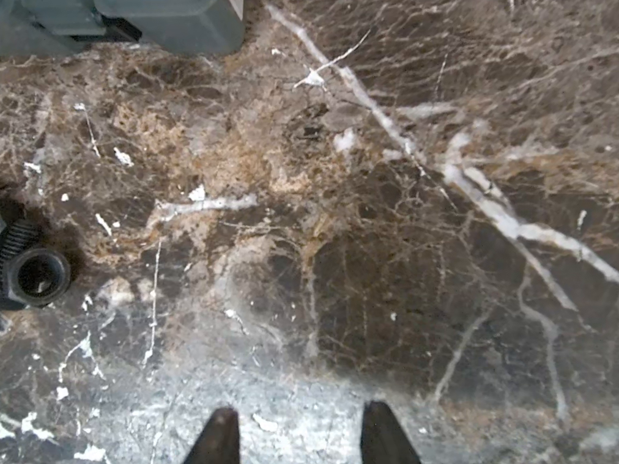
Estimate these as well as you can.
> To blur out the round silver nut @ (39, 268) for privacy, which half of the image can stay sharp, left or right?
right
> Turning the photo 90 degrees so its left edge becomes the bottom, would the round silver nut @ (39, 268) be below or above the gripper?
below
